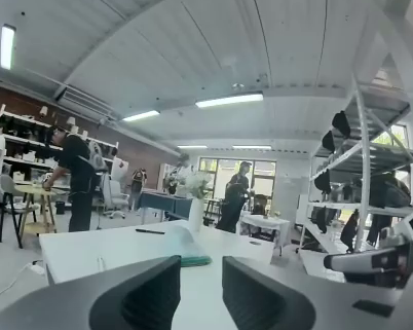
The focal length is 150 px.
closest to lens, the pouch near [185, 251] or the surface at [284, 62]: The pouch near [185, 251]
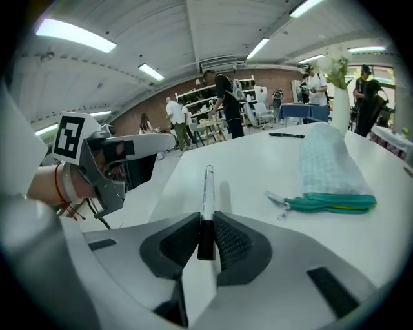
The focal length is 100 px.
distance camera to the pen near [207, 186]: 0.4 feet
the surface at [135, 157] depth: 0.4 feet
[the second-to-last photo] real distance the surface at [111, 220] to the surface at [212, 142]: 12.0 feet
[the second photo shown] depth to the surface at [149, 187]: 6.0 feet
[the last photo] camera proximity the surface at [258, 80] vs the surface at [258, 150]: The surface at [258, 150]
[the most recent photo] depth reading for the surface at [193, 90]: 9.9 feet
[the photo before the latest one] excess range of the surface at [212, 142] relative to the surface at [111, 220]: 6.9 feet
